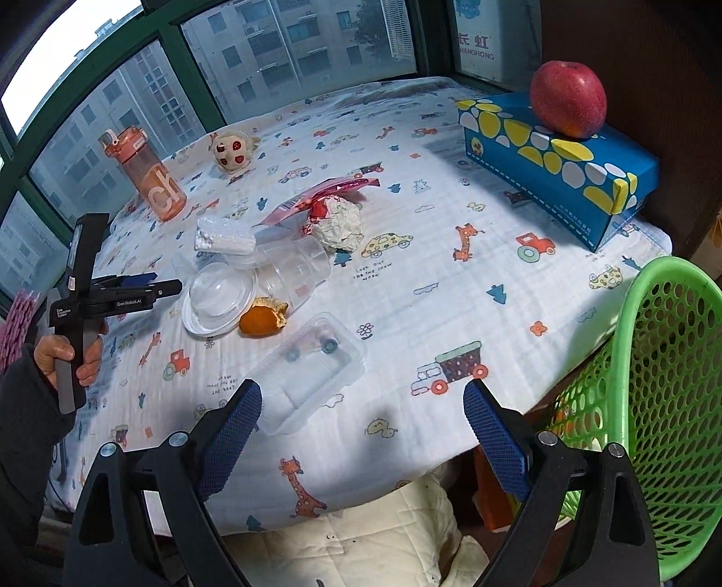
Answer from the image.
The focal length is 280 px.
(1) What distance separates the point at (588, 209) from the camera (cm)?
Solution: 17.7 cm
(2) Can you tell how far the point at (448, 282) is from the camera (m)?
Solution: 0.222 m
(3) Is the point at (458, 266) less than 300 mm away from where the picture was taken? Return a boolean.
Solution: true
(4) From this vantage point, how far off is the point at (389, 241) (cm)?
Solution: 26.4 cm
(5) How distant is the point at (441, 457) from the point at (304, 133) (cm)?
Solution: 57.8 cm
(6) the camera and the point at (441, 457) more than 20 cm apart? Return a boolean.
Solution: false
